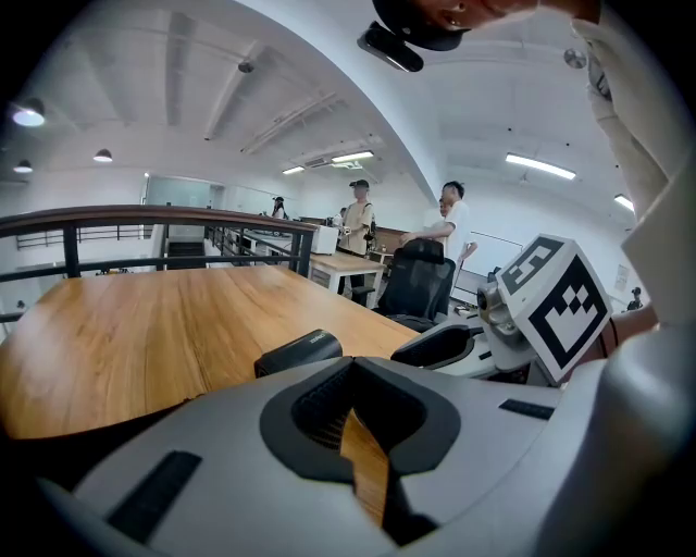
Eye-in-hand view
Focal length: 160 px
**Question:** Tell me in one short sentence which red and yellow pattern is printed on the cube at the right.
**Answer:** The pattern on the cube is black and white, not red and yellow.

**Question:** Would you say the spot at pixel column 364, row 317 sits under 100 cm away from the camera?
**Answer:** yes

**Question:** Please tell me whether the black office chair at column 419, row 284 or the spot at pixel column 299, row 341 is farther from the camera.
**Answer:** black office chair at column 419, row 284

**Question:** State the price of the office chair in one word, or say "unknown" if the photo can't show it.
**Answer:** Unknown

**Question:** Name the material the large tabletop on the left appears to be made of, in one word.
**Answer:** Wood

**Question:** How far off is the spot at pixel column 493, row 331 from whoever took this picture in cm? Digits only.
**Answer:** 10.2

